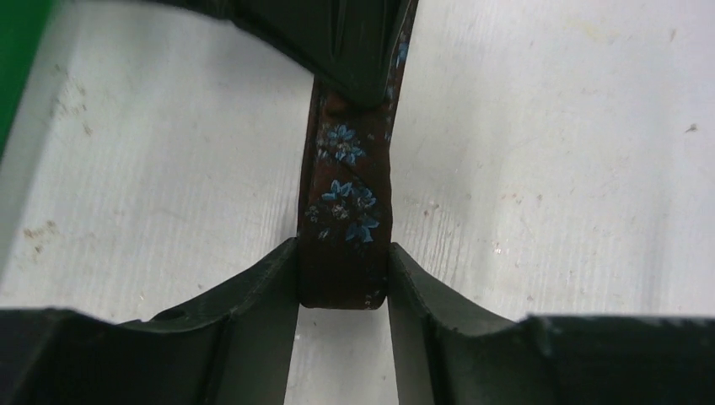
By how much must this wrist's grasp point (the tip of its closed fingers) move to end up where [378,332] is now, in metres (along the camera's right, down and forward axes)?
(0.016, 0.045, 0.030)

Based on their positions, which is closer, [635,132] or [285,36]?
[285,36]

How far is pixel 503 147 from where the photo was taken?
18.5 cm

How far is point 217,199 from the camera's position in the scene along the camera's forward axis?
17.8 cm

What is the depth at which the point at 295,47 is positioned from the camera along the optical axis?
12.6 centimetres

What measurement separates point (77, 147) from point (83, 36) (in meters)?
0.055

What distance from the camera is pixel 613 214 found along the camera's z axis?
7.33 inches

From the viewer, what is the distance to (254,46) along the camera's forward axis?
0.595 feet

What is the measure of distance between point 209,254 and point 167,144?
0.190ft

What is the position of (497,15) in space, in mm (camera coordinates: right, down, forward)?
(73, -99, 187)

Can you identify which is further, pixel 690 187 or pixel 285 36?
pixel 690 187

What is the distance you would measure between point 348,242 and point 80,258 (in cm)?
13.8

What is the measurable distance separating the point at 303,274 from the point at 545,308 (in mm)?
129

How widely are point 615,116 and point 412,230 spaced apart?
12.3cm

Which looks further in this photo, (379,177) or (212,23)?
(212,23)

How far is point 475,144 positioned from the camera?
18.4 cm

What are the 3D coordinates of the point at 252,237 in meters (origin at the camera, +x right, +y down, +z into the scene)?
(-0.050, 0.015, 0.179)

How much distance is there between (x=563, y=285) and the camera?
0.604 feet

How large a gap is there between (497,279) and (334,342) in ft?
0.286

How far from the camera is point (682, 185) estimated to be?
0.188m

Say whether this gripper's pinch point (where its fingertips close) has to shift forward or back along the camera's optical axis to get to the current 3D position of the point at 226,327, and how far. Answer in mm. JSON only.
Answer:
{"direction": "back", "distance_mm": 84}

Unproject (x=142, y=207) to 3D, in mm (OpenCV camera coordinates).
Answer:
(-104, 0, 177)

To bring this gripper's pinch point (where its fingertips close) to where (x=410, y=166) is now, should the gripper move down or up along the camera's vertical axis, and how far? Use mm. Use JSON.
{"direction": "up", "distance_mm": 37}

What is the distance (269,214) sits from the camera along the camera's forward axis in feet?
0.588

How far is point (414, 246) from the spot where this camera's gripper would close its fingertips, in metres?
0.047
